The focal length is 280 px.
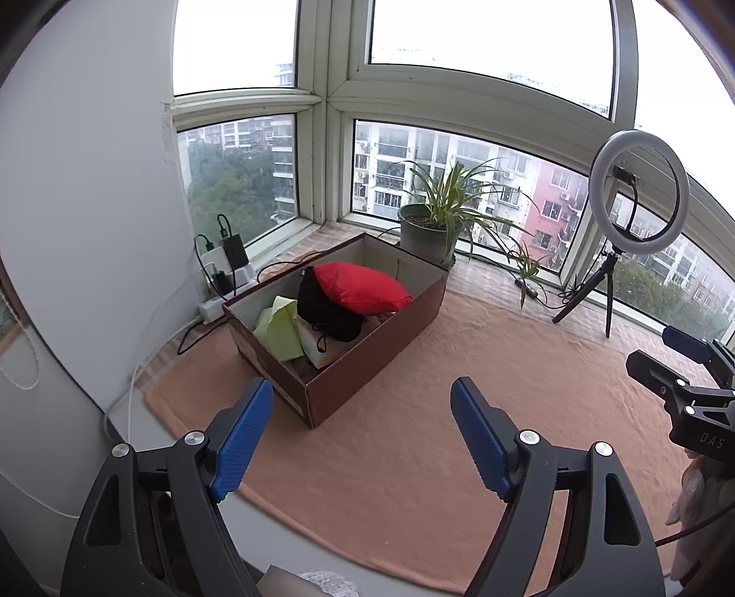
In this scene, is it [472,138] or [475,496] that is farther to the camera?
[472,138]

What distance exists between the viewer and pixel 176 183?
0.340m

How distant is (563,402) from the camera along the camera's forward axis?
0.364 m

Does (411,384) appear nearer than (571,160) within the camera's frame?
Yes

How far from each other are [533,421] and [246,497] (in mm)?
406

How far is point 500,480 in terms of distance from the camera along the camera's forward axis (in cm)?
6.5

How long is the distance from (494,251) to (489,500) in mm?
620

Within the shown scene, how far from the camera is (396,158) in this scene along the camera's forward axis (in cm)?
67.5

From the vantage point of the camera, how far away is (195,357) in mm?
403

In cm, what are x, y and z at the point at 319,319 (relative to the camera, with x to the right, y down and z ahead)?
(-5.1, 1.8, 34.1)

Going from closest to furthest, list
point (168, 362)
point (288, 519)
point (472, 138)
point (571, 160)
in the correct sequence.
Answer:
point (288, 519) → point (168, 362) → point (571, 160) → point (472, 138)

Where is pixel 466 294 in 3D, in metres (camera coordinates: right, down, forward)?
(0.225, -0.024, 0.579)

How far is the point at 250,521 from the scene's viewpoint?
0.757 feet

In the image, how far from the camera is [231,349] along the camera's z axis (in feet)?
1.392

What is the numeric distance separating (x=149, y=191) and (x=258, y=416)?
1.293 ft

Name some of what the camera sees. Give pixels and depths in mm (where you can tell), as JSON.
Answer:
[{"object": "black drawstring pouch", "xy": [324, 310], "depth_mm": 338}, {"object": "brown cardboard box", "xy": [368, 368], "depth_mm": 371}, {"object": "potted plant", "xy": [432, 225]}, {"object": "power strip", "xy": [212, 309], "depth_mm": 448}, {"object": "tripod", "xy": [608, 266]}, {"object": "red cushion", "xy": [363, 287], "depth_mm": 336}]

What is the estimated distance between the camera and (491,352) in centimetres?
45.2

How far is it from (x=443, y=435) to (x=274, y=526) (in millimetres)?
241
